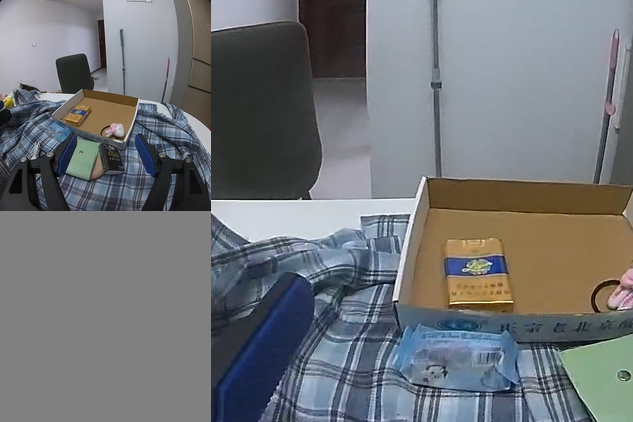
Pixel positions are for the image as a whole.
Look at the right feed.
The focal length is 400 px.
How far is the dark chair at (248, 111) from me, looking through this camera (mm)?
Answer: 969 mm
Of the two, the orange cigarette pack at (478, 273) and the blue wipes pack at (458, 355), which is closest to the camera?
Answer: the blue wipes pack
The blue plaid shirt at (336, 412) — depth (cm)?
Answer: 24.7 cm
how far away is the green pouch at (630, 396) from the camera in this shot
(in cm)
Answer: 22.2 cm
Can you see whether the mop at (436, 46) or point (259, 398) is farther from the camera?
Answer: the mop at (436, 46)
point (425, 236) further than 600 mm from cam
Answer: no
